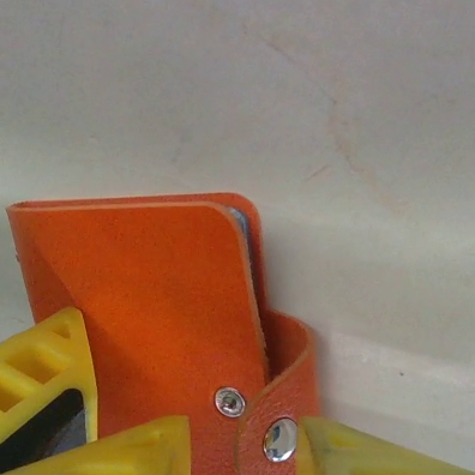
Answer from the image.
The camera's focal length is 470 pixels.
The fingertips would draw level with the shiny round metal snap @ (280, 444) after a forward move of 0.010 metres.
